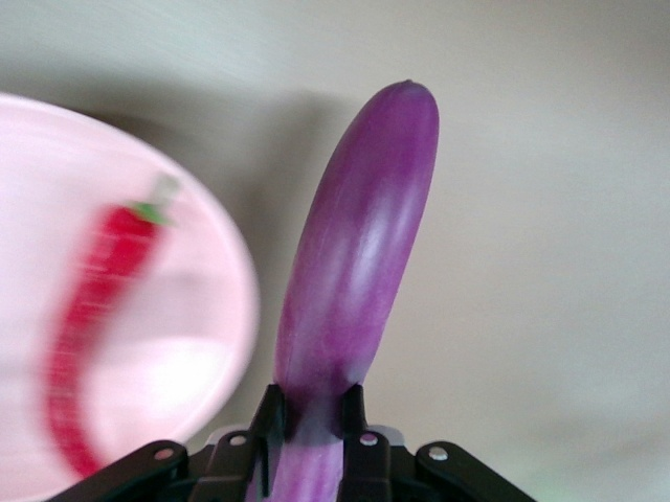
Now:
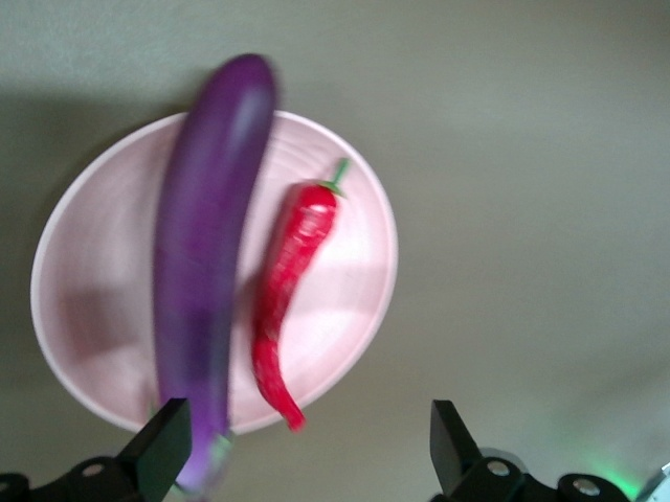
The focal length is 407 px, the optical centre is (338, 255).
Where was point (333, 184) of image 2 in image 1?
[155, 205]
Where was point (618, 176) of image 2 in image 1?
[584, 220]
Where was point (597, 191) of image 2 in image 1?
[555, 236]
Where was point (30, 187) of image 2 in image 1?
out of view
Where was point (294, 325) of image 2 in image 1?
[119, 370]
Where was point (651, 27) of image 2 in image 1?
[628, 48]
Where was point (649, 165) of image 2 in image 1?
[626, 211]
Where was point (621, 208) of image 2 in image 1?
[588, 257]
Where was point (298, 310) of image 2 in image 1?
[124, 352]
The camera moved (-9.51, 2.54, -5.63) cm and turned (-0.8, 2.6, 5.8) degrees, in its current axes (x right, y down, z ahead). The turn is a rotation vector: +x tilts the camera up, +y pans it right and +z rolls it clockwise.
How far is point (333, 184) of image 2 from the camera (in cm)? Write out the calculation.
Match in image 1: (155, 205)
Lens distortion: small
With the camera's turn undone = (155, 205) rotated by (0.8, -2.6, -5.8) degrees = (127, 218)
Parallax in x = 127 - 333 = -206 px
Pixels from centre = 127 - 338 = -211 px
Depth = (focal length · move right - pixels from centre · move ahead) / parallax = (407 · (-9.51) - (-211) · (-5.63)) / (-206) = (-3870.57 - 1187.93) / (-206) = -5058.5 / (-206) = 24.6 cm
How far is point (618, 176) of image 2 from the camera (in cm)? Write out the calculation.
Match in image 1: (584, 220)
Lens distortion: small
With the camera's turn undone = (584, 220) rotated by (0.8, -2.6, -5.8) degrees = (555, 192)
Parallax in x = 555 - 618 = -63 px
Pixels from centre = 555 - 338 = 217 px
Depth = (focal length · move right - pixels from centre · move ahead) / parallax = (407 · (-9.51) - 217 · (-5.63)) / (-63) = (-3870.57 - (-1221.71)) / (-63) = -2648.86 / (-63) = 42.0 cm
